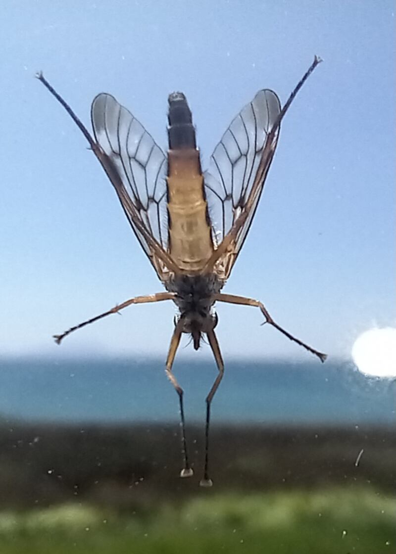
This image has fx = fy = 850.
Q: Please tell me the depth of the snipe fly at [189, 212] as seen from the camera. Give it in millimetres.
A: About 41 millimetres
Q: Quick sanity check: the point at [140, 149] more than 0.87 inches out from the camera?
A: Yes
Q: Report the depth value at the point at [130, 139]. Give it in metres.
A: About 0.043 metres
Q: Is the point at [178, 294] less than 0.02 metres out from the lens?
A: No
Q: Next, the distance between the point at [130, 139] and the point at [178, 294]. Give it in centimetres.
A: About 0.8 centimetres
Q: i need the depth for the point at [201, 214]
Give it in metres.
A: About 0.041 metres
